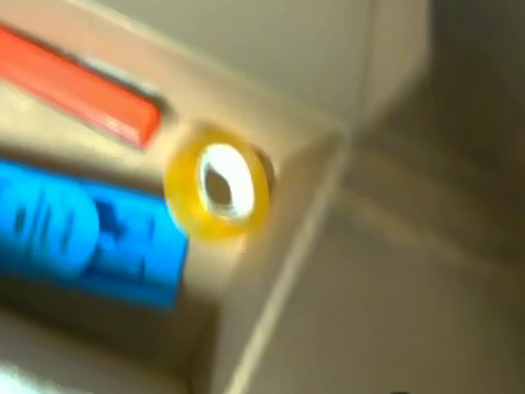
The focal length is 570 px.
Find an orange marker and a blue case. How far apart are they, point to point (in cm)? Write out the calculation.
Orange marker: at (2, 51), depth ~ 27.9 cm
Blue case: at (6, 217), depth ~ 28.2 cm
Difference across the image ~ 8.2 cm
Depth difference = 28.2 - 27.9 = 0.3 cm
Straight-line distance = sqrt(difference across the image**2 + depth difference**2) = sqrt(8.2**2 + 0.3**2) = 8.2 cm
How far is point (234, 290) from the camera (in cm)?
29.0
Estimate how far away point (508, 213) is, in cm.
32.9
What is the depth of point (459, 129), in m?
0.328
